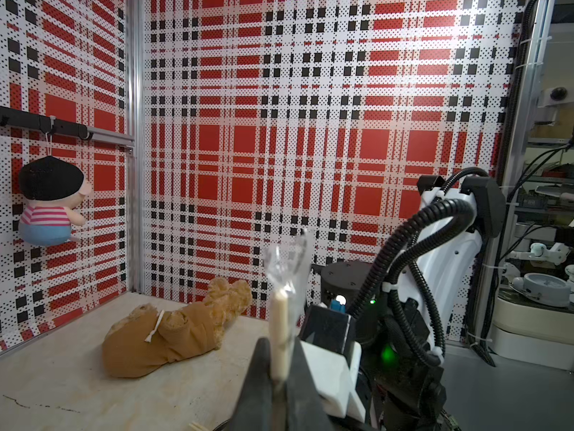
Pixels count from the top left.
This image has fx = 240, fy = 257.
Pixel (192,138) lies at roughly 0.738 m from the camera.
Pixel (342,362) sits 0.137 m from the camera.
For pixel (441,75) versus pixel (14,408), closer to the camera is pixel (14,408).
